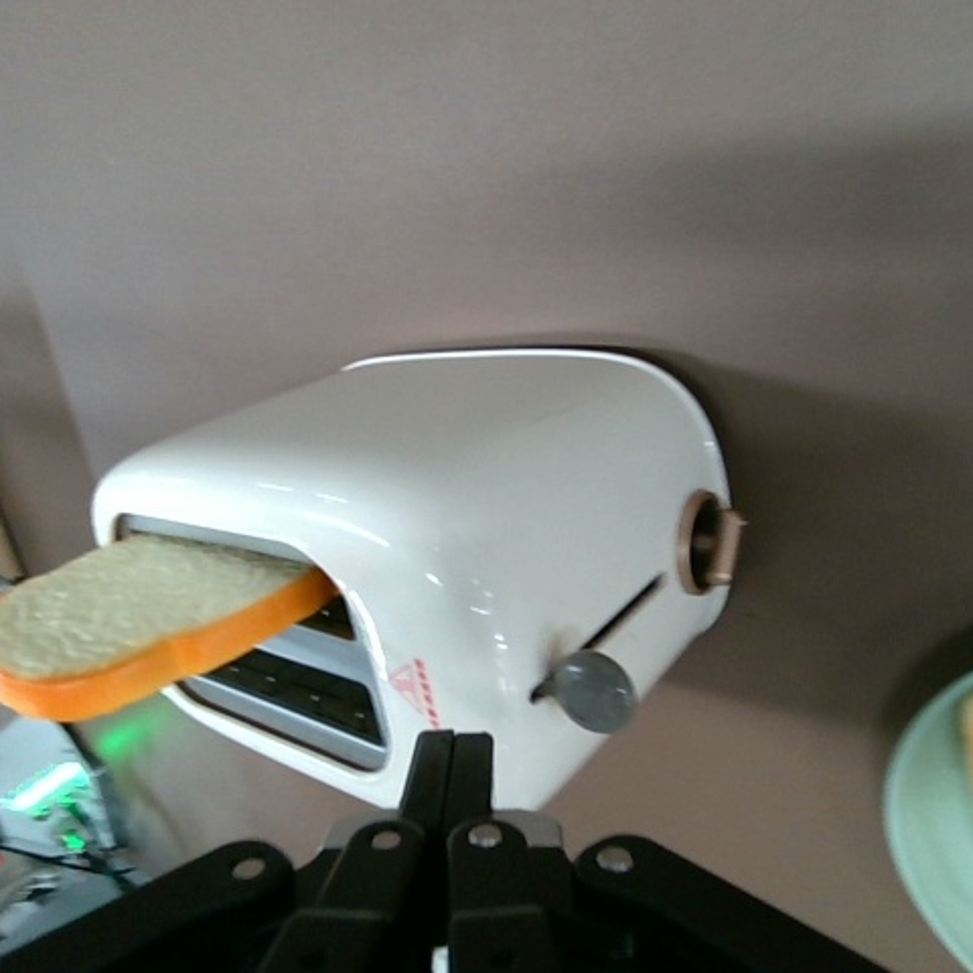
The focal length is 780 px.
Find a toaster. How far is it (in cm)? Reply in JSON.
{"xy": [513, 511], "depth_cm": 22.5}
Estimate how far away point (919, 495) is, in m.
0.281
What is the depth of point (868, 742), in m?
0.331
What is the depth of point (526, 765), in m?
0.227
